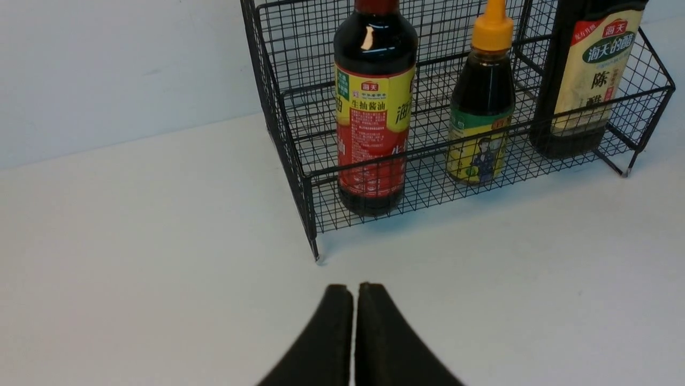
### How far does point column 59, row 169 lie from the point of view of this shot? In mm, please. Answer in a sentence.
Measured from the camera, point column 59, row 169 is 581 mm away.

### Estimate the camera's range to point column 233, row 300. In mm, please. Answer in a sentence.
The range from the camera to point column 233, row 300 is 439 mm.

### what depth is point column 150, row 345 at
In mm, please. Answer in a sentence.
Looking through the camera, point column 150, row 345 is about 409 mm away.

